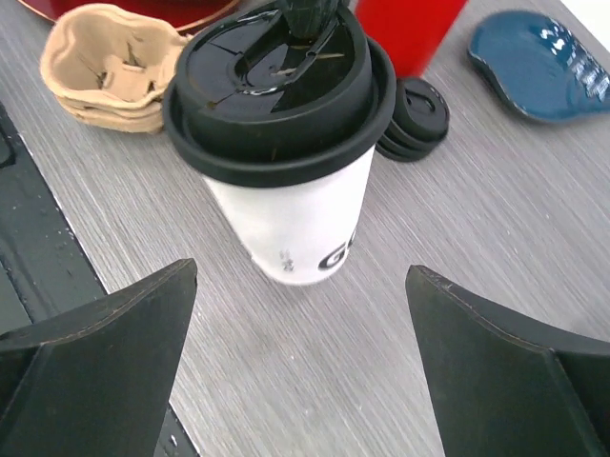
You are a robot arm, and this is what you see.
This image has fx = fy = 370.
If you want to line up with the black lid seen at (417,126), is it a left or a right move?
Measured against the claw, the black lid seen at (417,126) lies right.

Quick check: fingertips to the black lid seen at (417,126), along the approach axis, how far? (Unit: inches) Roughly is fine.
Projected onto the approach axis, the distance from the fingertips to the black lid seen at (417,126) comes to 9 inches.

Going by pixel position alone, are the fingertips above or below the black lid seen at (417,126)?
The fingertips appear below the black lid seen at (417,126) in the photo.

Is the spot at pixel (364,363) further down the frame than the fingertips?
Yes.

